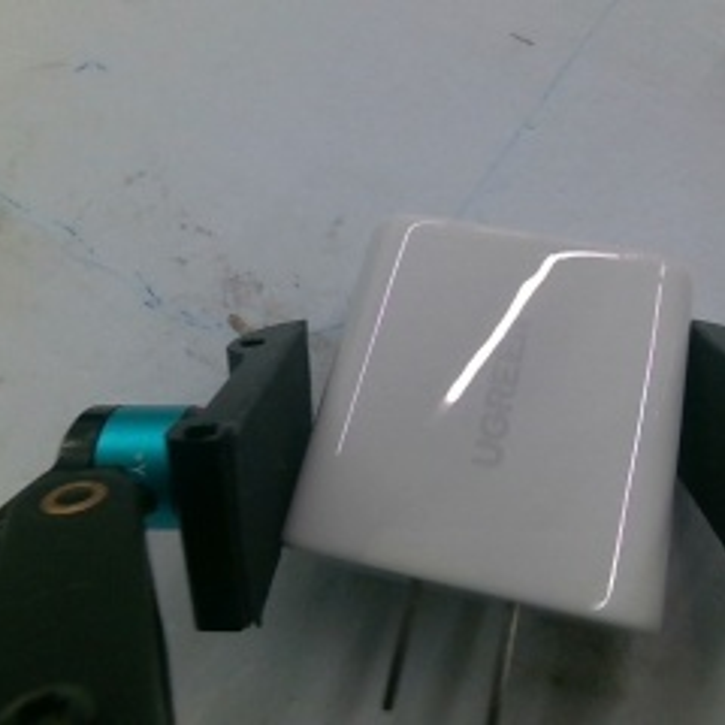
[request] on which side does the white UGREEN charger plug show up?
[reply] right
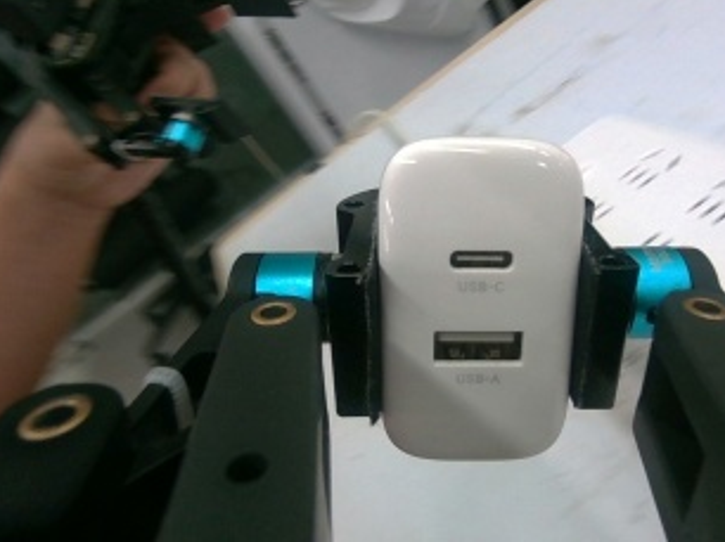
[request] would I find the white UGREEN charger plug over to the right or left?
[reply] right
